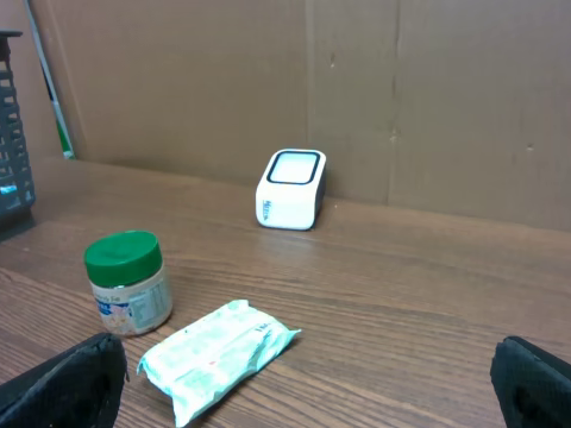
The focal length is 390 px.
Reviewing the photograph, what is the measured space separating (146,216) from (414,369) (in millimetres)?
486

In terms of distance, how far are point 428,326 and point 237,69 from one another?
1.752 feet

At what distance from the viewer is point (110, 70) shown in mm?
837

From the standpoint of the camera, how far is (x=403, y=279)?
44.7cm

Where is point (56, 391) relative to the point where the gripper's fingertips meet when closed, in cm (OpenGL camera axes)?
(-4.8, 0.2, 2.1)

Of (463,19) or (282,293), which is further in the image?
(463,19)

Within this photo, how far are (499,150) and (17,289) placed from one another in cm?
65.1

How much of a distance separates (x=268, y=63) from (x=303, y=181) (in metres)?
0.229

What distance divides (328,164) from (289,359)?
39.8cm

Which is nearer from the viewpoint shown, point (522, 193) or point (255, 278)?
point (255, 278)

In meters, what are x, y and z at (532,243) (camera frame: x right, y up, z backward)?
(0.339, -0.040, -0.504)

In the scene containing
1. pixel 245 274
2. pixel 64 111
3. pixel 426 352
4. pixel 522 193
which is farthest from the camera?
pixel 64 111

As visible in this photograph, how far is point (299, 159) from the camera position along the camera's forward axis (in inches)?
23.93

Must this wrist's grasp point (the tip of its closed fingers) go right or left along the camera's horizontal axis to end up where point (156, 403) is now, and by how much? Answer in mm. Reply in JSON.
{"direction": "left", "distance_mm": 109}

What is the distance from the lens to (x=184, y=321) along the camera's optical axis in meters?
0.404

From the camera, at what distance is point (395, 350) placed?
13.65 inches

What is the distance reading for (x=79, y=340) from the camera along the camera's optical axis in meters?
0.388

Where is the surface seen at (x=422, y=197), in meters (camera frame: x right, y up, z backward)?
(0.224, 0.026, -0.613)

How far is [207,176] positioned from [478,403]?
65.7 centimetres

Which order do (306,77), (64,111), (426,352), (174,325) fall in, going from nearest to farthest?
(426,352) < (174,325) < (306,77) < (64,111)

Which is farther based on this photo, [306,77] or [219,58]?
[219,58]

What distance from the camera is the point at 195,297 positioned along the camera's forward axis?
1.447ft

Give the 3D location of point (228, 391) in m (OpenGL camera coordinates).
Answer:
(-0.046, -0.146, -0.320)

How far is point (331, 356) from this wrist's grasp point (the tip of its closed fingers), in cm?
27.1

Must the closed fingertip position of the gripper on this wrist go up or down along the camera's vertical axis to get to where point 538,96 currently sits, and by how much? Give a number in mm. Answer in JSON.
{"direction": "up", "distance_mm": 190}

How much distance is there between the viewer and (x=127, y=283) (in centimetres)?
35.8

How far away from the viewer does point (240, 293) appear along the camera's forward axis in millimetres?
443
